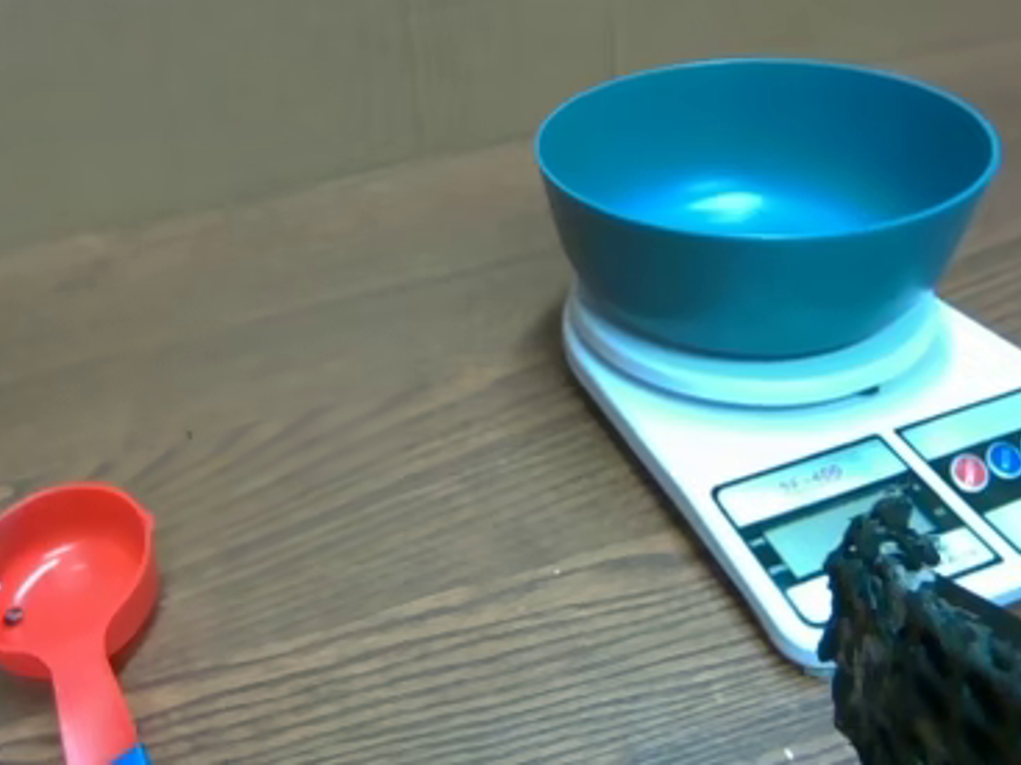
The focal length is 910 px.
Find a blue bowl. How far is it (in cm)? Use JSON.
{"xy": [769, 182], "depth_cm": 42.0}
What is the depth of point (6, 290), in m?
0.539
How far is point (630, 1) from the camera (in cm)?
62.4
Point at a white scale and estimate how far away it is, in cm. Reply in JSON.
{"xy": [927, 415], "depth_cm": 31.8}
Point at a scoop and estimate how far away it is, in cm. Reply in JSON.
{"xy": [62, 552], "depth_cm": 32.2}
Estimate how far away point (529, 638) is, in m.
0.287
